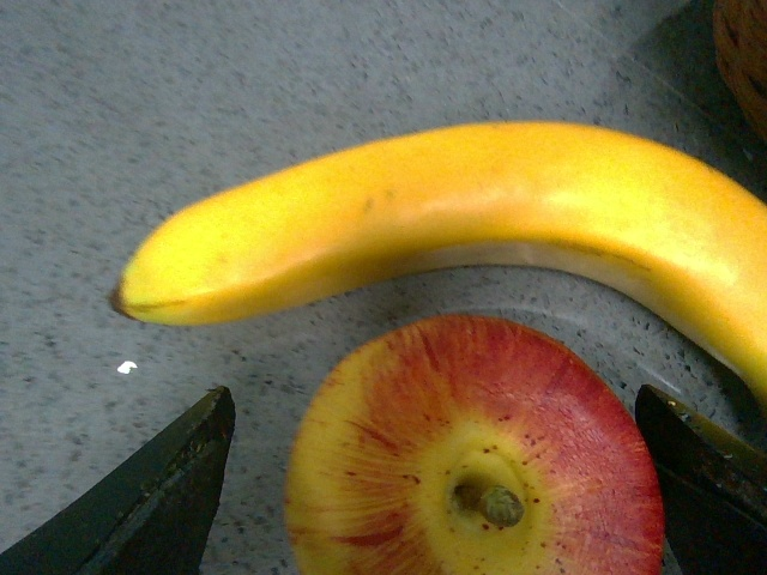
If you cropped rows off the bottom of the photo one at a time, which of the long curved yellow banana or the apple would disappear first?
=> The apple.
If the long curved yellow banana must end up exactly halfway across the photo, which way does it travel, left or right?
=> Left.
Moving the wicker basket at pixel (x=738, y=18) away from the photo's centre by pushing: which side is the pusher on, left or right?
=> Left.
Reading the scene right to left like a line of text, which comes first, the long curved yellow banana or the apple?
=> The long curved yellow banana.
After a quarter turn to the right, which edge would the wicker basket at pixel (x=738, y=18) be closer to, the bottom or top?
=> Bottom.
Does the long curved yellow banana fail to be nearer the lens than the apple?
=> Yes.
